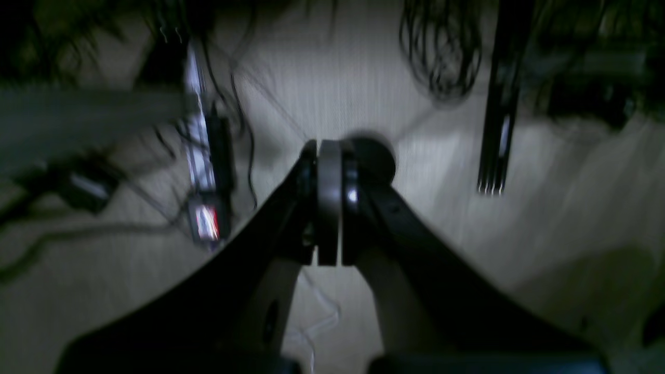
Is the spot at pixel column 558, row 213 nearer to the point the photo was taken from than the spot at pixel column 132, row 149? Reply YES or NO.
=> NO
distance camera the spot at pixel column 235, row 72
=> 75.3cm
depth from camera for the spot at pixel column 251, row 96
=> 78.0cm
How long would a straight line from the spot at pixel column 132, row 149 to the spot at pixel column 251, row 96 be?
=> 35.0cm
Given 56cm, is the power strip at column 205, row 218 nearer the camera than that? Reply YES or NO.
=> NO
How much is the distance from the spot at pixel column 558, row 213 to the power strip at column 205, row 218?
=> 131.3cm
